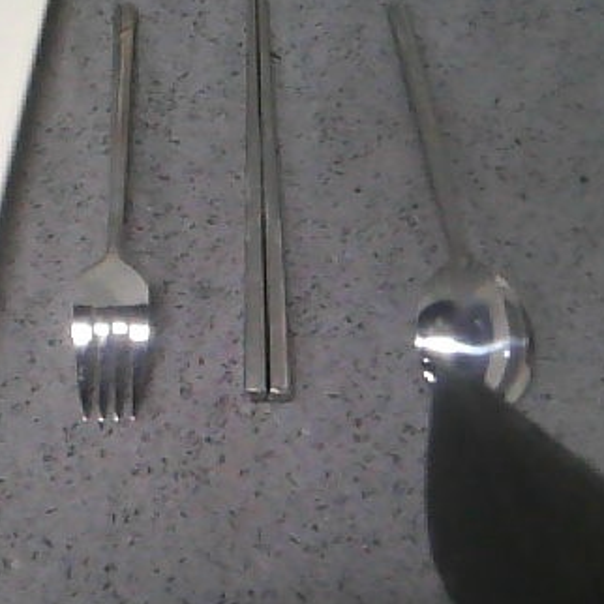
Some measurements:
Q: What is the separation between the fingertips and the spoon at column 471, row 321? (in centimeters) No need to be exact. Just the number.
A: 20
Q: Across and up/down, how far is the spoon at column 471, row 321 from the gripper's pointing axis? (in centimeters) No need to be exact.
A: right 9, down 7
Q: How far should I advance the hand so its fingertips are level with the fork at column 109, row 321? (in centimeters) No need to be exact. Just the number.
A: 16
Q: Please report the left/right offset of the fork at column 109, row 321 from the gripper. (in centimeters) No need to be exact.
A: left 3
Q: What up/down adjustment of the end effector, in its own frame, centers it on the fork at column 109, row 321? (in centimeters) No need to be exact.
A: down 6
